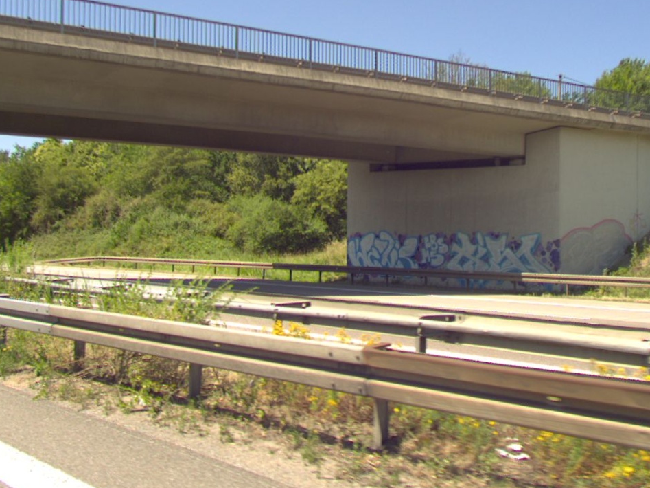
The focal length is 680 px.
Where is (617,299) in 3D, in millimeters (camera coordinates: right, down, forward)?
(10443, 1905, 24182)

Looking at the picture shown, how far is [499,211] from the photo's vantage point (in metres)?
28.5

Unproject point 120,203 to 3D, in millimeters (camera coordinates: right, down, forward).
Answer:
(-16342, -3130, 55313)

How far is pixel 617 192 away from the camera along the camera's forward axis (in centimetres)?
2809

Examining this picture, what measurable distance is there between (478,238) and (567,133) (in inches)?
218

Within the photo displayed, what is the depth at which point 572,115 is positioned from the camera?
2575cm

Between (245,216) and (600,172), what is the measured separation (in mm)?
27159

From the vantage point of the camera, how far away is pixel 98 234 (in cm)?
5612

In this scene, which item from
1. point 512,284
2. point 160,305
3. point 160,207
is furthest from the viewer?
point 160,207

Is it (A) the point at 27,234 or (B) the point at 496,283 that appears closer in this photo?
(B) the point at 496,283

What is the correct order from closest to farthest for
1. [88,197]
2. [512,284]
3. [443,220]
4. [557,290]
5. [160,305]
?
[160,305], [512,284], [557,290], [443,220], [88,197]

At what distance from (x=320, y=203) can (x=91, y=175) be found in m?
33.4

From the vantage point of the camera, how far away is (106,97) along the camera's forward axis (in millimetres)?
20426

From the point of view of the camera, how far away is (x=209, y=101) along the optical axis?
71.6 ft

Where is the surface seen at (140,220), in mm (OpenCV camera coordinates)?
(-13969, -1727, 52413)

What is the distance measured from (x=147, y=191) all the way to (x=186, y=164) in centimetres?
394

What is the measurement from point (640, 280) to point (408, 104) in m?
9.19

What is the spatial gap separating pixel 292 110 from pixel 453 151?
6.95 meters

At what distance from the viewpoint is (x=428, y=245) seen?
3094 centimetres

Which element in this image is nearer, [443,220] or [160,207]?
[443,220]

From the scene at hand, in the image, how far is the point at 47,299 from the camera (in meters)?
11.8

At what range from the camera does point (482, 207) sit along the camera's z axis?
29060 millimetres

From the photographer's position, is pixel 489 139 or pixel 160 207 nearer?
pixel 489 139
